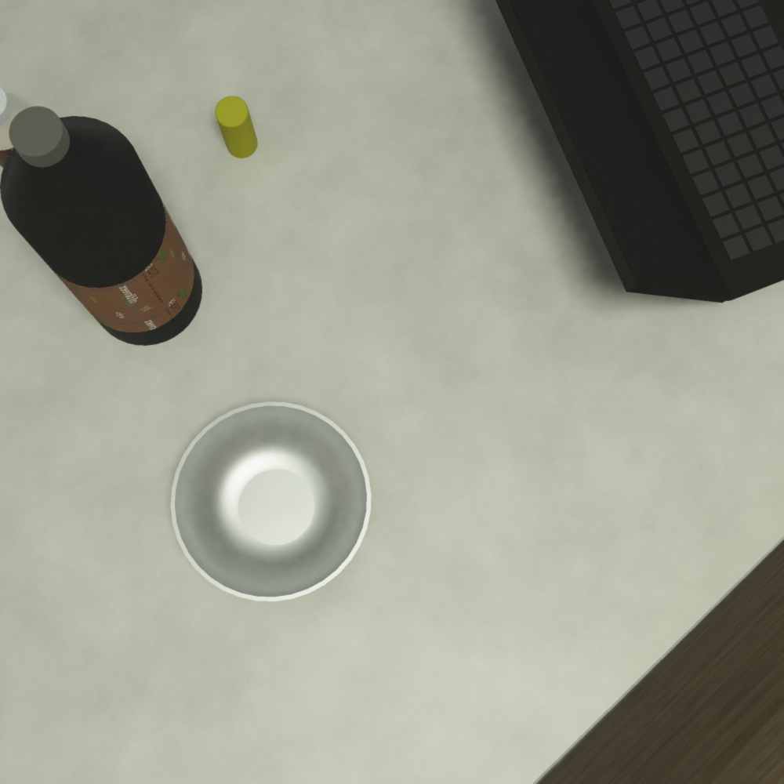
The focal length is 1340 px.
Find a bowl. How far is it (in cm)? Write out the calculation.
Pixel: (270, 501)
Edges: (171, 501), (370, 501)
Span in pixels = 370 - 171 = 199 px
Physical span ≈ 14.5 cm
Distance = focal length × physical span / span in pixels = 1340 × 14.5 / 199 = 97.6 cm
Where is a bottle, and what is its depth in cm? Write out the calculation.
Pixel: (99, 224)
Edges: (49, 266), (150, 178)
Span in pixels = √((150 - 49)² + (266 - 178)²) = 134 px
Physical span ≈ 8.7 cm
Distance = focal length × physical span / span in pixels = 1340 × 8.7 / 134 = 87.0 cm
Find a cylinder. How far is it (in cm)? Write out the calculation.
Pixel: (236, 126)
Edges: (221, 132), (252, 121)
Span in pixels = √((252 - 221)² + (132 - 121)²) = 33 px
Physical span ≈ 2.4 cm
Distance = focal length × physical span / span in pixels = 1340 × 2.4 / 33 = 97.5 cm
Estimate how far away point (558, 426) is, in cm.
101.9
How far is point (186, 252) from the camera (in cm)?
98.2
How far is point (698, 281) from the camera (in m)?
0.973
